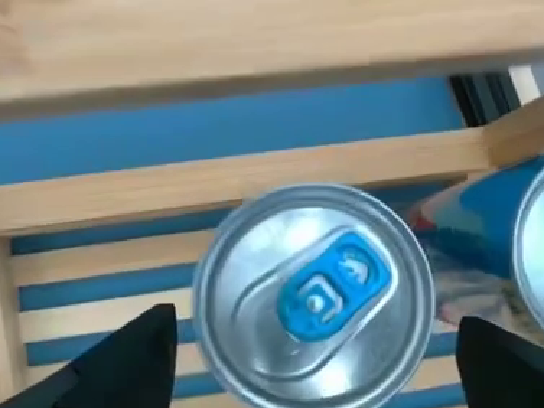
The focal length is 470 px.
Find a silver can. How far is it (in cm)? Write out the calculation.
Position in the image: (313, 286)
Edges: (195, 306), (433, 306)
Apparent size = 433 - 195 = 238 px
Actual size ~ 5.2 cm
Distance from the camera = focal length * actual size / apparent size = 470 * 5.2 / 238 = 10.3 cm
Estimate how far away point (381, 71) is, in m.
0.073
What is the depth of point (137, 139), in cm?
25.3
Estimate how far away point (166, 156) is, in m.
0.253
